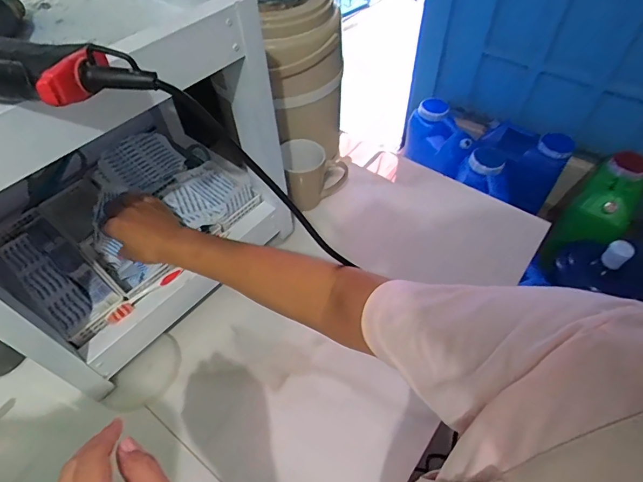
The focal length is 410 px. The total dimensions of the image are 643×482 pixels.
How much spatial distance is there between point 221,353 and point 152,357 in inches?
3.60

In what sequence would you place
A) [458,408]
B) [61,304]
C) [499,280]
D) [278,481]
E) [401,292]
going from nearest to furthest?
1. [458,408]
2. [401,292]
3. [278,481]
4. [61,304]
5. [499,280]

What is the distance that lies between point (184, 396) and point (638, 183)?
6.352 feet

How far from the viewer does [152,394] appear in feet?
1.71

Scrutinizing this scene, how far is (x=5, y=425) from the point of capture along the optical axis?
1.657 feet

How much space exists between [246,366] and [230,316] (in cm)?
8.0

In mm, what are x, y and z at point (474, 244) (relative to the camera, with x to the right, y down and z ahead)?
(270, 6, 716)

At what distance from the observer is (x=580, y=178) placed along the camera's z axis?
184.4cm

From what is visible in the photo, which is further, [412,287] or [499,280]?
[499,280]

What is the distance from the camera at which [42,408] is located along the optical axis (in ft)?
1.69

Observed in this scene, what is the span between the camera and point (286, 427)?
49.3cm

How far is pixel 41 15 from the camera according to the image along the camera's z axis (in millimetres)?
448

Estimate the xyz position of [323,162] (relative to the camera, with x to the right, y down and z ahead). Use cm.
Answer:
(0.4, -12.5, 64.1)

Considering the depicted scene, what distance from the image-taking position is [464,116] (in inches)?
71.51

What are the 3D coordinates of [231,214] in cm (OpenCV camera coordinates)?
(-12.6, -3.7, 56.7)

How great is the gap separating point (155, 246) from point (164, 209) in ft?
0.22

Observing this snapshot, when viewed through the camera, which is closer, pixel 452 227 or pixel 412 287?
pixel 412 287

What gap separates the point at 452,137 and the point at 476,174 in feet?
0.80

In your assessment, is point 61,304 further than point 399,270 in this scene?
No

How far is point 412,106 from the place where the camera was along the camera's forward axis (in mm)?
1780

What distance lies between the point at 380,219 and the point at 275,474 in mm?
435

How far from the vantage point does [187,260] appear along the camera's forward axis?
46.1 cm

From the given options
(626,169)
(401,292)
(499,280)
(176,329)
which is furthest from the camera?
(626,169)
